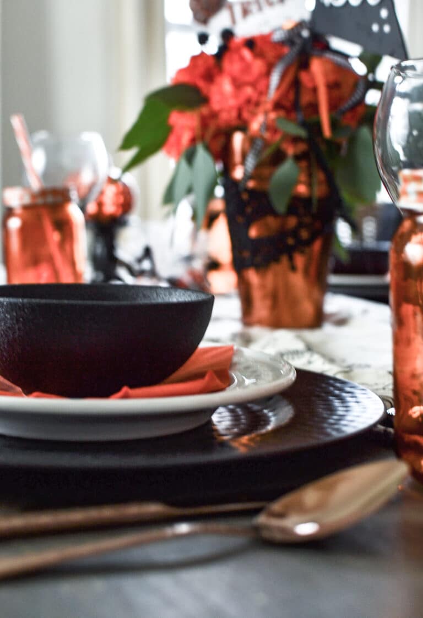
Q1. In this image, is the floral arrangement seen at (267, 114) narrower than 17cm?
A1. No

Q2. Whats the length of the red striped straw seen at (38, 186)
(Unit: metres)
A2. Best guess, 0.200m.

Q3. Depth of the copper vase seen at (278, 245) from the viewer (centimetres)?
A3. 134.2cm or so.

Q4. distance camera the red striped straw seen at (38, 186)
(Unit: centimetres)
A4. Roughly 147.3cm from the viewpoint.

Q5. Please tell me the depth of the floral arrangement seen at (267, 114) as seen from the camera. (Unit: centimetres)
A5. Roughly 133.3cm from the viewpoint.

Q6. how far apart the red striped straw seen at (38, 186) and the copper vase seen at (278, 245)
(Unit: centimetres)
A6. Best guess: 31.6cm.

